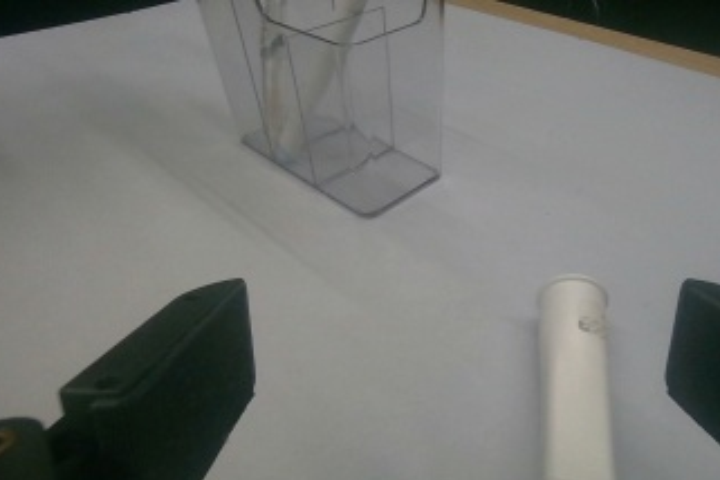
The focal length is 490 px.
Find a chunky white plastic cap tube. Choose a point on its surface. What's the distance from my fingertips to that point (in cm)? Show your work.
Where the fingertips would meet: pixel (446, 297), depth ≈ 11.2 cm
Chunky white plastic cap tube: pixel (577, 440), depth ≈ 14.0 cm
Ahead = object depth - fingertip depth = 14.0 - 11.2 = 2.8 cm
Right of the fingertips ≈ 4.0 cm
Down from the fingertips ≈ 4.3 cm
Total distance = sqrt(ahead^2 + right^2 + down^2) = sqrt(2.8^2 + 4.0^2 + 4.3^2) = 6.5 cm
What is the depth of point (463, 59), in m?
0.403
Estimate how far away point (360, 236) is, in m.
0.241
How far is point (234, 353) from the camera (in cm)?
7.4
